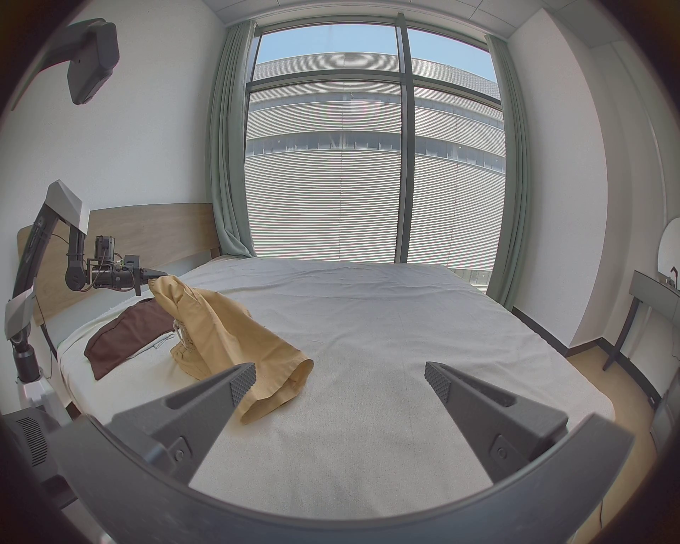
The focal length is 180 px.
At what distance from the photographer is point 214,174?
1.217 m

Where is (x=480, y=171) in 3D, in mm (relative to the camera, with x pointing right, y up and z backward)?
(1197, 853, -1199)

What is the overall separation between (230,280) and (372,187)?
4.111ft

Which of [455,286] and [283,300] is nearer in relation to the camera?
[283,300]

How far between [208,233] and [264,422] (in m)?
1.562

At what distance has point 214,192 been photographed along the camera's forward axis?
1.252 metres

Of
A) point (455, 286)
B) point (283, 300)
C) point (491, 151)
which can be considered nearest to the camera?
point (283, 300)

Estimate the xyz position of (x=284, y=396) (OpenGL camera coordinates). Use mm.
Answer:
(-116, -262, -332)

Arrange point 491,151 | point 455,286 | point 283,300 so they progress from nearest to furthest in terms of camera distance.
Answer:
point 283,300 < point 455,286 < point 491,151

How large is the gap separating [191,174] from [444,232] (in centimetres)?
212.1

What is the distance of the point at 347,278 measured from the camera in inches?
41.75

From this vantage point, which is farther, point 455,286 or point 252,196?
point 252,196

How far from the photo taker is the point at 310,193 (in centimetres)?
143.4

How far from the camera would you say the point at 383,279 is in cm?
106.2

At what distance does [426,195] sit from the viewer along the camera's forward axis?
131.3 cm

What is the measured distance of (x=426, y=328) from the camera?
58.5 cm

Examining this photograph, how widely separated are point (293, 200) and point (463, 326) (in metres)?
1.444

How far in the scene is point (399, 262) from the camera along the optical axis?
1473mm

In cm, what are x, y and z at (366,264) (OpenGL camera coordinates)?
(20.0, 5.5, -136.4)

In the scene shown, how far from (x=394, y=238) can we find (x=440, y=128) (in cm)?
103.6

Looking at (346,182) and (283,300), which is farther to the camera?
(346,182)

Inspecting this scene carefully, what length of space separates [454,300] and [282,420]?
0.852 metres

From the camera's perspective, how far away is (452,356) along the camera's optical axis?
1.444ft
